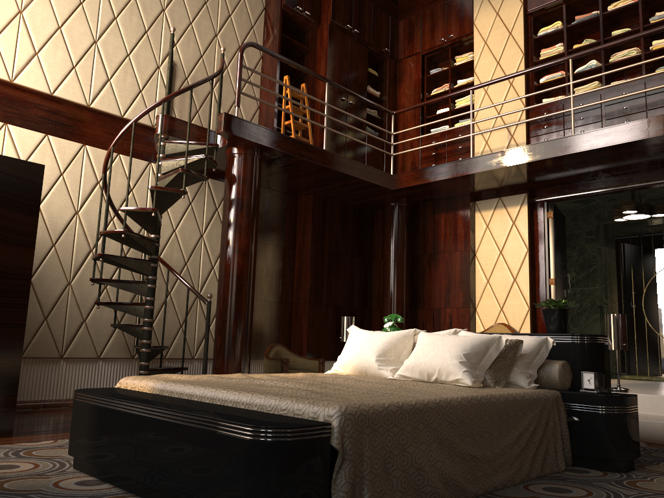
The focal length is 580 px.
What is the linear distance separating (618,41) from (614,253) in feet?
10.2

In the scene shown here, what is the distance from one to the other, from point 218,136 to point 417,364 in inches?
117

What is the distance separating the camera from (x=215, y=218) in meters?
5.72

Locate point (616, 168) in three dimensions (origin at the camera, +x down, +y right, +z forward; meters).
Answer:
(-0.72, 2.56, 5.16)

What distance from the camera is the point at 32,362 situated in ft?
14.5

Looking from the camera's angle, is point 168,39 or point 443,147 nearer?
point 168,39

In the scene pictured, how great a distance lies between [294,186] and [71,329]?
2.62m

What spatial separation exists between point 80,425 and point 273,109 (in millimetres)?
4334

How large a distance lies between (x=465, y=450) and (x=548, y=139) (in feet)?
14.6

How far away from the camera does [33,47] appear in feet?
15.1

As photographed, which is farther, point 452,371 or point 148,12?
point 148,12

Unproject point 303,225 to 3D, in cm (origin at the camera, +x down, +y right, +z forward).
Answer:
(-26, -32, 642)

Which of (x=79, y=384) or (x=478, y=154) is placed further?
(x=478, y=154)

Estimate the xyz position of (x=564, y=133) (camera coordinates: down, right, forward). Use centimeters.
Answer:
(-116, 232, 574)

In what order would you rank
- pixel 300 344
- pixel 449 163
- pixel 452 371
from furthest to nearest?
pixel 300 344
pixel 449 163
pixel 452 371

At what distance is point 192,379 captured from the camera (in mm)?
2635

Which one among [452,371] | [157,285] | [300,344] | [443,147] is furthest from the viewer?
[443,147]

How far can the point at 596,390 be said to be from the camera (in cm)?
308

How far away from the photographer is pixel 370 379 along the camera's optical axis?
2.85 m

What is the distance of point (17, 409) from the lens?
424 centimetres

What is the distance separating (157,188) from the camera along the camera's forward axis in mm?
4239

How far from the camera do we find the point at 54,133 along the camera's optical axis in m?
4.76

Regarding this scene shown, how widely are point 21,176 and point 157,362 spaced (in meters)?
2.35
